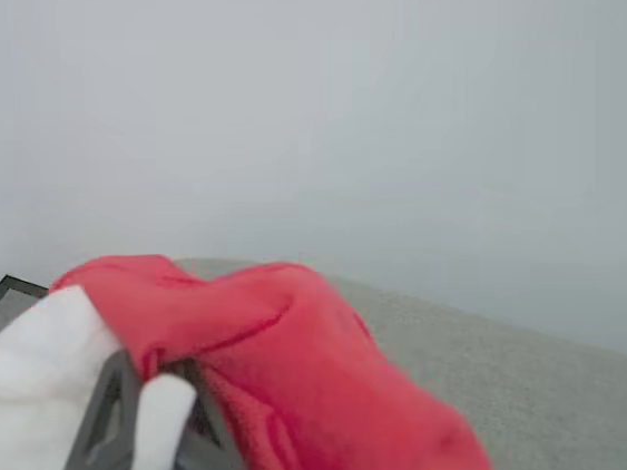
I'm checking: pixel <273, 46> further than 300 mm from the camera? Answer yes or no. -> Yes
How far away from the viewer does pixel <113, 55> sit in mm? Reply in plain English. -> That's 487 mm.
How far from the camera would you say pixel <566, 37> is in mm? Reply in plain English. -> Around 411 mm.
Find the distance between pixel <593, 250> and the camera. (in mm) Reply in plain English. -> Close to 499 mm.
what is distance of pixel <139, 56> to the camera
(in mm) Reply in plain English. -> Roughly 482 mm from the viewpoint.
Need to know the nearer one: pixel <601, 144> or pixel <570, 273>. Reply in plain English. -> Pixel <601, 144>, by the look of it.
